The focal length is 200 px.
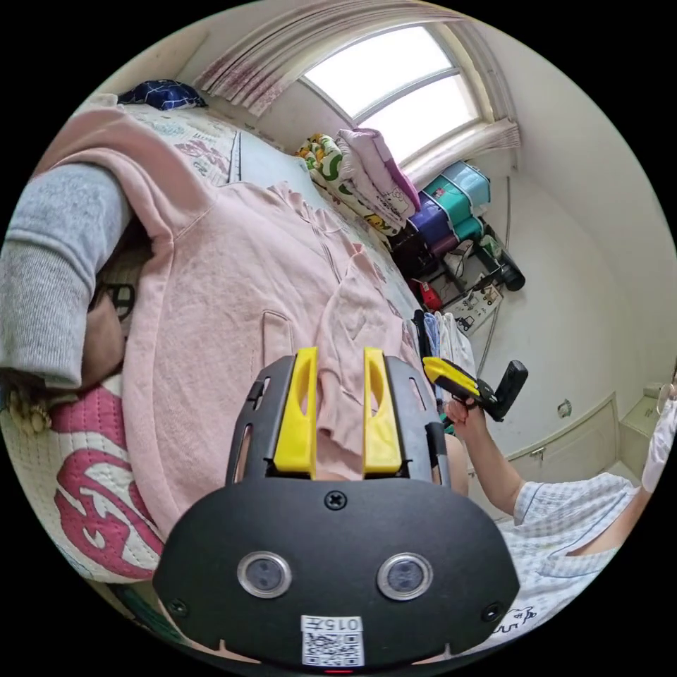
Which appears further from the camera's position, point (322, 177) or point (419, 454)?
point (322, 177)

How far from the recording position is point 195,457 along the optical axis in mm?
129

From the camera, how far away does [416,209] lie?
151.2 centimetres

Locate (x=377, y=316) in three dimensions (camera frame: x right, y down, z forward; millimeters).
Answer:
(116, -92, 605)

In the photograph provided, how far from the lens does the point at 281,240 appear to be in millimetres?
389

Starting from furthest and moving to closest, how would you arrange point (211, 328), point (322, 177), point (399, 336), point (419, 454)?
point (322, 177)
point (399, 336)
point (211, 328)
point (419, 454)

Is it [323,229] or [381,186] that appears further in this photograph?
[381,186]

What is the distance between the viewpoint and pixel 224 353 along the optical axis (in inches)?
8.12

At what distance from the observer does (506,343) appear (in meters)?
2.096

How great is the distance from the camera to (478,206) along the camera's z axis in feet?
5.869

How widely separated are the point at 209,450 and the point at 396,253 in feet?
8.168

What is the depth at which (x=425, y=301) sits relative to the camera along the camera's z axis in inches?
91.84

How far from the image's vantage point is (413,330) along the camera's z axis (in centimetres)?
93.0

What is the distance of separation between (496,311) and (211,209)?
10.183 feet

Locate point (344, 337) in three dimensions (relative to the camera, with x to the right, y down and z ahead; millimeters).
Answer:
(9, -18, 407)

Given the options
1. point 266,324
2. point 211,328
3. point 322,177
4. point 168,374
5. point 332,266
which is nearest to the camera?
point 168,374

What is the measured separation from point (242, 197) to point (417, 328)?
89.2 centimetres

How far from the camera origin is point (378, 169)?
1.118 meters

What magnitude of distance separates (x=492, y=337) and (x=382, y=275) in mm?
2193

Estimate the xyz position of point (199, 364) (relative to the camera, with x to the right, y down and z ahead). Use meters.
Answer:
(-0.145, 0.019, 0.175)

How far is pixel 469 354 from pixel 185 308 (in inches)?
46.27

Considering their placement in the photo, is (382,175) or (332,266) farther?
(382,175)

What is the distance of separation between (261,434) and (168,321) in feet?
0.613
